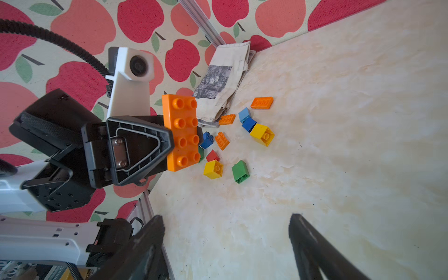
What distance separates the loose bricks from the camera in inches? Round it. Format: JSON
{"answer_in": 16}

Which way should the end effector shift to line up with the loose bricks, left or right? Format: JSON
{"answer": "left"}

